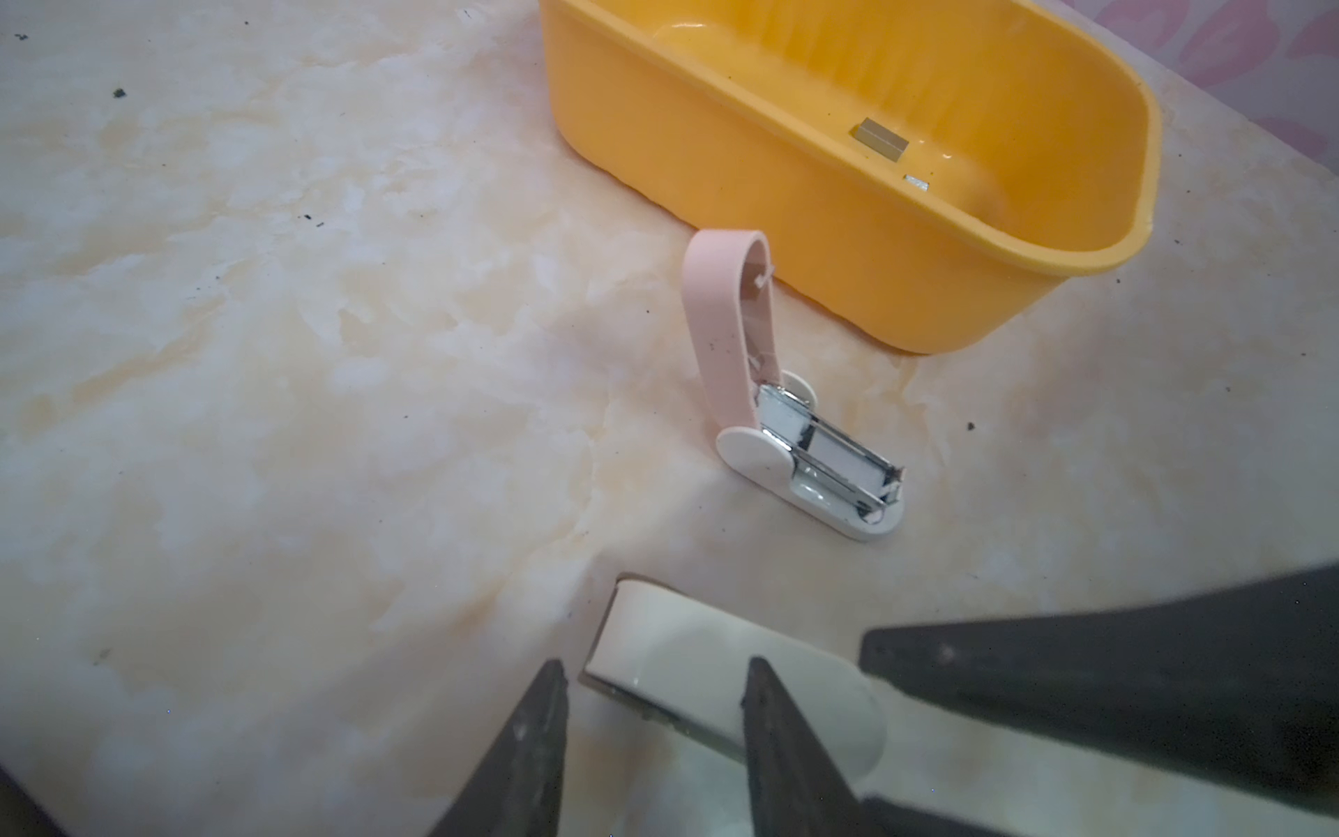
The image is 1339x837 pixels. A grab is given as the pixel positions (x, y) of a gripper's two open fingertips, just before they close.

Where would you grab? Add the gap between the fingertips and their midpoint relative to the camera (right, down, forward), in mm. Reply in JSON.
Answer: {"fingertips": [[659, 280], [897, 444]], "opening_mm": 80, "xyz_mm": [34, -16, 134]}

